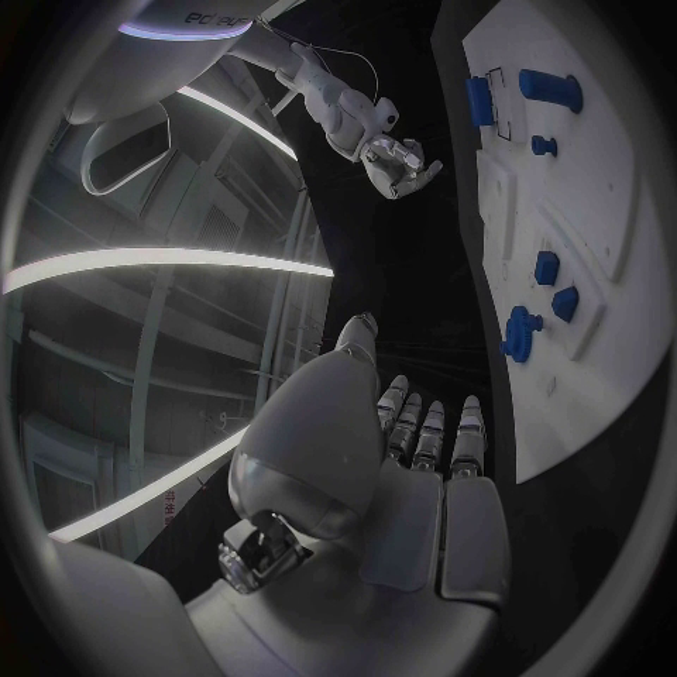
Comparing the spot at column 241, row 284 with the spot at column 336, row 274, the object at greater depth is the spot at column 241, row 284.
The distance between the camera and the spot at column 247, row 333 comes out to 2.33 metres.
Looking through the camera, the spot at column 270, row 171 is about 2.37 metres away.
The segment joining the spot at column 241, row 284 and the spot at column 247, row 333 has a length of 0.52 metres.
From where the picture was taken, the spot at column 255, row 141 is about 2.10 metres away.
